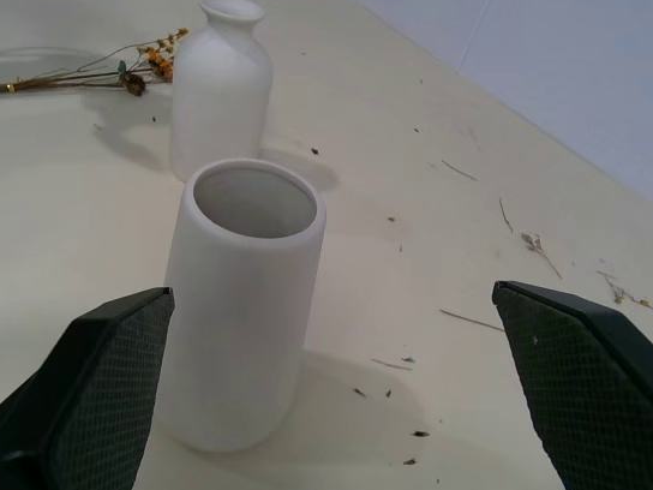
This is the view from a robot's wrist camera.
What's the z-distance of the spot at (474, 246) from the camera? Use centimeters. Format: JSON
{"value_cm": 39.4}
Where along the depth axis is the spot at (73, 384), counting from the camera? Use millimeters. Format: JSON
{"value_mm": 61}
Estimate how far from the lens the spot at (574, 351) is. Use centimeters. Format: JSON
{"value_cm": 7.7}
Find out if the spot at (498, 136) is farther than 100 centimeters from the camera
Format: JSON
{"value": false}
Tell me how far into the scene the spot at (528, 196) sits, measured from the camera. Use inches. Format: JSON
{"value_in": 19.2}
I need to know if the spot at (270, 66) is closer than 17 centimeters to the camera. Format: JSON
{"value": false}
